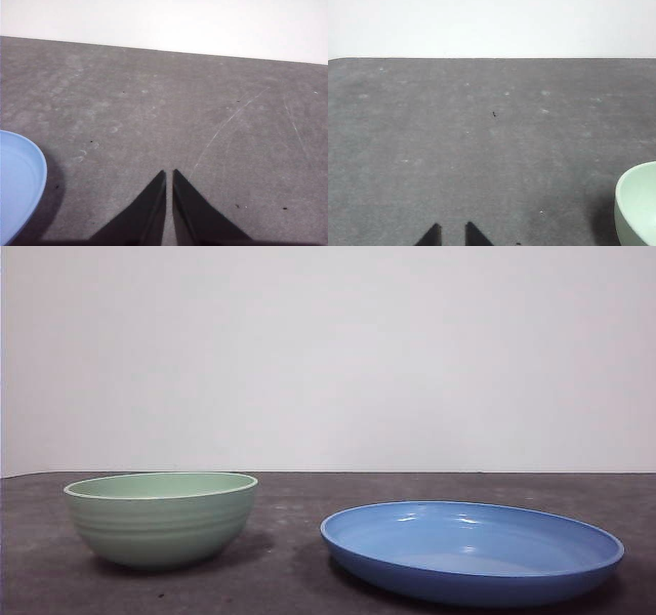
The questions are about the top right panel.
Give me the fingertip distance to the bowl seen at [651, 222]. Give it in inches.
Approximately 8.5 inches.
